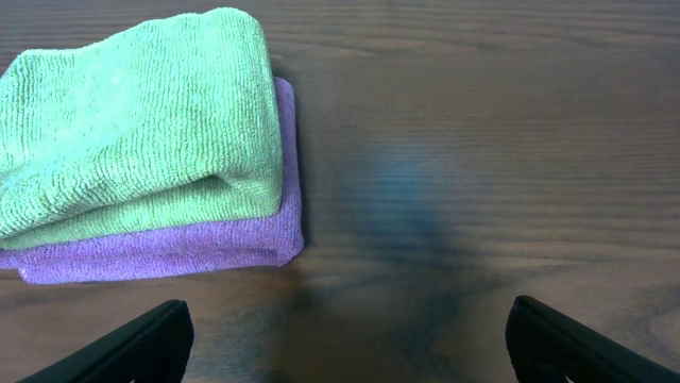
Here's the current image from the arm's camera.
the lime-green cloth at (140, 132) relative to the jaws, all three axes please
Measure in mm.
Using the gripper's own axes, the move from the fingertips to the lime-green cloth at (140, 132) is 78 mm left, 34 mm up and 60 mm forward.
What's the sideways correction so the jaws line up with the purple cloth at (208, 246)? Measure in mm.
Taken left-right from the claw, the purple cloth at (208, 246) is located 65 mm left.
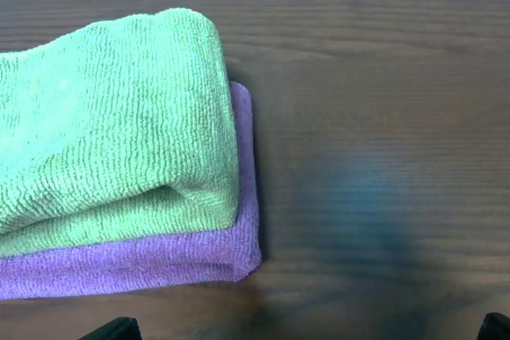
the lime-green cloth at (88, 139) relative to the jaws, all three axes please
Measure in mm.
Using the gripper's own axes, the move from the fingertips to the lime-green cloth at (88, 139) is 79 mm left, 34 mm up and 61 mm forward.
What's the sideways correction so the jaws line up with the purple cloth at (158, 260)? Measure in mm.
Taken left-right from the claw, the purple cloth at (158, 260) is located 66 mm left.
